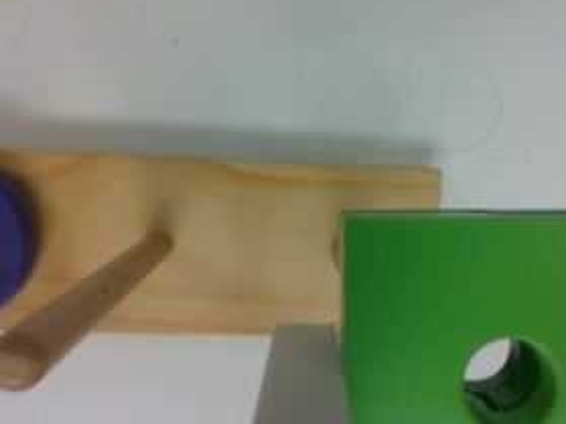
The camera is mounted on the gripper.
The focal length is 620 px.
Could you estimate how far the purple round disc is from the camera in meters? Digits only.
0.29
